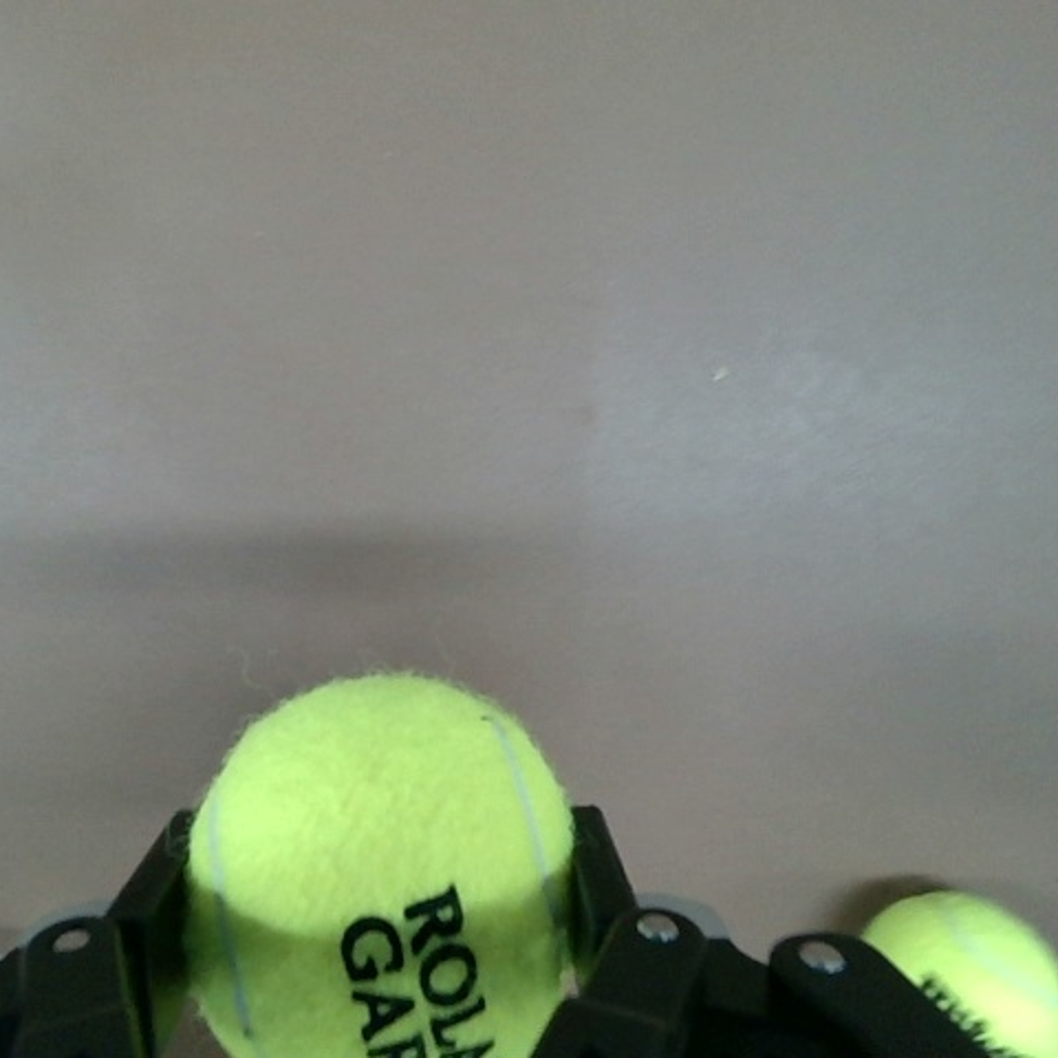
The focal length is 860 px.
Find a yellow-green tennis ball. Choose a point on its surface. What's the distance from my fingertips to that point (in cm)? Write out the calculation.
Where the fingertips would meet: pixel (387, 843), depth: about 16.4 cm
Yellow-green tennis ball: pixel (382, 836), depth: about 11.7 cm
Ahead = object depth - fingertip depth = 11.7 - 16.4 = -4.7 cm
Right of the fingertips: about 0.2 cm
Down from the fingertips: about -1.8 cm
Straight-line distance = sqrt(ahead^2 + right^2 + down^2) = sqrt((-4.7)^2 + 0.2^2 + (-1.8)^2) = 5.0 cm
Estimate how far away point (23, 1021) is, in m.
0.093
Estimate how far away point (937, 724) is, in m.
0.342
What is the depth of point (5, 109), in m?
0.381
